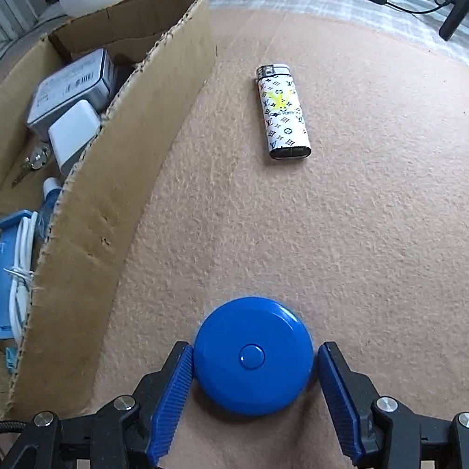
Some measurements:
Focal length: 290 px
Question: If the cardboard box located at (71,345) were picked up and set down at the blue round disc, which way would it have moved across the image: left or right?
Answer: Right

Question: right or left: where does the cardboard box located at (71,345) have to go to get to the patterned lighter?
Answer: Right

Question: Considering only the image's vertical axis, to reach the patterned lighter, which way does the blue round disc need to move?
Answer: Up

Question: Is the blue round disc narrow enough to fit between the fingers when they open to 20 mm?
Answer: No

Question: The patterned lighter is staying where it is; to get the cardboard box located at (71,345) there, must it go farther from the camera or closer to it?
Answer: Farther

